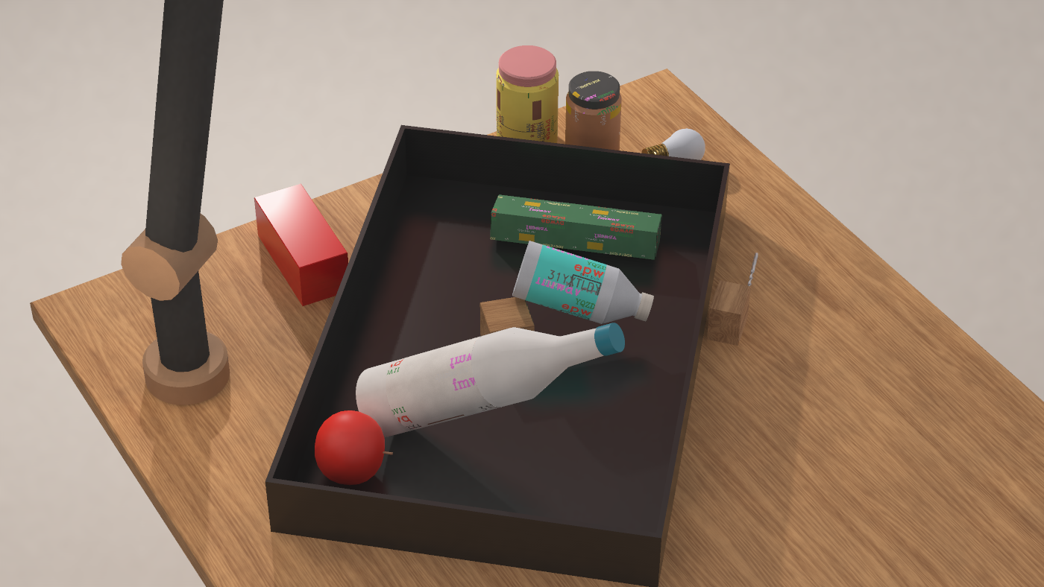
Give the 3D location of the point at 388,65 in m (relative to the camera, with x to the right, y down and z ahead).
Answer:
(-0.245, -0.418, 3.806)

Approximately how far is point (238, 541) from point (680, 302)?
59.5cm

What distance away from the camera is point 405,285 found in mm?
2411

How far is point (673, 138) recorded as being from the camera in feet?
8.39

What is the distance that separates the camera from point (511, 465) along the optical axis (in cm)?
219.8

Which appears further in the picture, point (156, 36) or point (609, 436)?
point (156, 36)

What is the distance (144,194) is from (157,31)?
1.582 ft

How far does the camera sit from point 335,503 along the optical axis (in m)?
2.08

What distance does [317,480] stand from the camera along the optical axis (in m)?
2.18

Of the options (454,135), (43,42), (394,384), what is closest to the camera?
(394,384)

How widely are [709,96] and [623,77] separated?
164mm

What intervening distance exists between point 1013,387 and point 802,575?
37.5 centimetres

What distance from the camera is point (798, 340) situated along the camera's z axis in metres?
2.35

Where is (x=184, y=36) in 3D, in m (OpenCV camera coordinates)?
(-0.313, -0.238, 1.931)

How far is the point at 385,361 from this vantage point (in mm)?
2316

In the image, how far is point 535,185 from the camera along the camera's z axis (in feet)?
8.32

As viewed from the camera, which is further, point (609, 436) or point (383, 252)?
point (383, 252)
